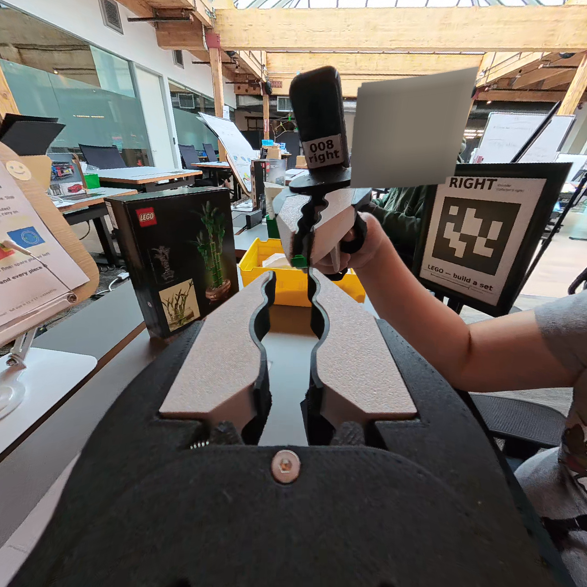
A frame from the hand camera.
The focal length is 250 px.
[request] Figure out whether the green brick near (x=298, y=261) or the spot at (x=505, y=229) is nearer the camera.
A. the spot at (x=505, y=229) B. the green brick near (x=298, y=261)
[reply] B
[request] whats closer to the camera the spot at (x=354, y=417) or the document stand near (x=30, y=254)
A. the document stand near (x=30, y=254) B. the spot at (x=354, y=417)
[reply] B
[request] Determine the distance from the spot at (x=354, y=417) to the spot at (x=505, y=229).
A. 156 centimeters B. 98 centimeters C. 62 centimeters D. 39 centimeters
[reply] C
